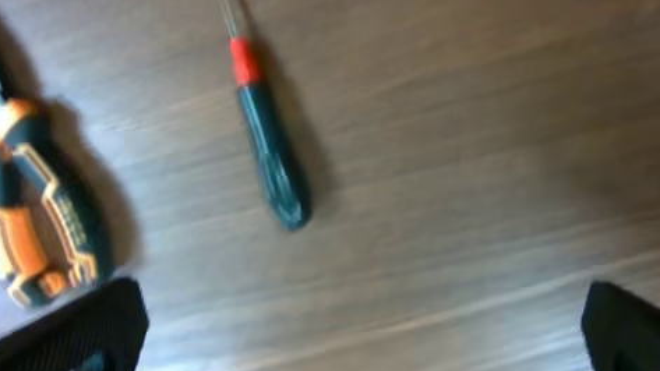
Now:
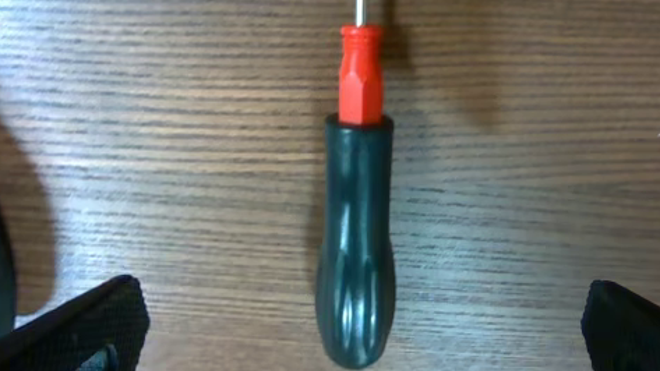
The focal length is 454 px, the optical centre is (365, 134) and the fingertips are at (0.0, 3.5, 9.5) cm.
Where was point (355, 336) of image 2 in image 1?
[282, 201]
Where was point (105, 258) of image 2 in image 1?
[156, 216]
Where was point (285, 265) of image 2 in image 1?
[249, 189]
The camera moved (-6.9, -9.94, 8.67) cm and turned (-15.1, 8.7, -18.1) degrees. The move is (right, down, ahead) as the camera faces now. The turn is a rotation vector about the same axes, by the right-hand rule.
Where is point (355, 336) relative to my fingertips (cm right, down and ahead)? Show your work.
Match in image 1: (282, 201)
Lens distortion: small
With the camera's turn undone = (282, 201) rotated by (15.1, -8.7, 18.1) degrees = (210, 41)
Parallax in y = 41 − 336 = -295 px
Pixels from centre = 41 − 134 = -93 px
Depth = (focal length × move down − pixels from centre × move ahead) ÷ parallax = (454 × (-9.94) − (-93) × 8.67) ÷ (-295) = (-4512.76 − (-806.31)) ÷ (-295) = -3706.45 ÷ (-295) = 12.6 cm
Right of the camera = (x − centre x) × depth ÷ focal length = (355 − 365) × 12.6 ÷ 454 = -0.3 cm
Down from the camera = (y − centre y) × depth ÷ focal length = (336 − 134) × 12.6 ÷ 454 = 5.6 cm
Offset = (right, down, depth) − fingertips = (-0.3, 5.6, 12.6) − (0.0, 3.5, 9.5) = (-0.3, 2.1, 3.1) cm
Would the fingertips close on that exact spot? no
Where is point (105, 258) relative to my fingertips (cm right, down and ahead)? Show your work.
Match in image 1: (156, 216)
Lens distortion: small
With the camera's turn undone = (156, 216) rotated by (15.1, -8.7, 18.1) degrees = (67, 12)
Parallax in y = 12 − 258 = -246 px
Pixels from centre = 12 − 134 = -122 px
Depth = (focal length × move down − pixels from centre × move ahead) ÷ parallax = (454 × (-9.94) − (-122) × 8.67) ÷ (-246) = (-4512.76 − (-1057.74)) ÷ (-246) = -3455.02 ÷ (-246) = 14.0 cm
Right of the camera = (x − centre x) × depth ÷ focal length = (105 − 365) × 14.0 ÷ 454 = -8.0 cm
Down from the camera = (y − centre y) × depth ÷ focal length = (258 − 134) × 14.0 ÷ 454 = 3.8 cm
Offset = (right, down, depth) − fingertips = (-8.0, 3.8, 14.0) − (0.0, 3.5, 9.5) = (-8.0, 0.3, 4.5) cm
Would the fingertips close on that exact spot? no
